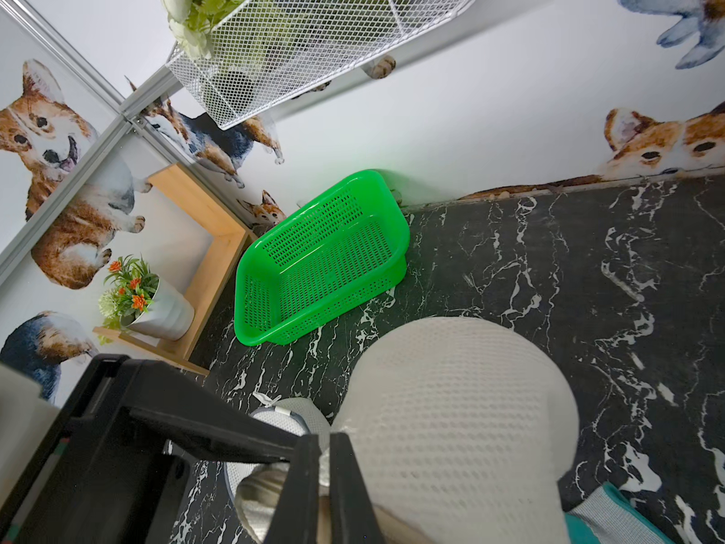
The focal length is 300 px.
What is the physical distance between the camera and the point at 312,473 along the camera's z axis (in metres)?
0.073

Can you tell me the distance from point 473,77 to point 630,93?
190 millimetres

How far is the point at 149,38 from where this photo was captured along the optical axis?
0.525 m

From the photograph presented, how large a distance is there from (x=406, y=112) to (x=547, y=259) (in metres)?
0.309

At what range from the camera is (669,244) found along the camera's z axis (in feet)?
1.428

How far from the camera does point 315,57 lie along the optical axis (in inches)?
14.07

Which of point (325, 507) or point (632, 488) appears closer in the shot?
point (325, 507)

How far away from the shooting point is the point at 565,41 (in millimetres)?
409

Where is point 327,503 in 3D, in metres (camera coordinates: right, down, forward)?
(-0.009, 0.054, 0.074)

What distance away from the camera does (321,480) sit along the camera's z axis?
0.082 m

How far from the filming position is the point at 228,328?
2.441 feet

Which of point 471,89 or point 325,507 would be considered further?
point 471,89

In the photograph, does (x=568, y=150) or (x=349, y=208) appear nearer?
(x=568, y=150)

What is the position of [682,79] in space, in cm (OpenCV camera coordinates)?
(37.4, -21.3, 41.6)

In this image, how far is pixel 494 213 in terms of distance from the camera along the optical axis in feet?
1.878

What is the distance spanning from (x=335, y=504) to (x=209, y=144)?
0.834 m

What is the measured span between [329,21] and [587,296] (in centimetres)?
44.6
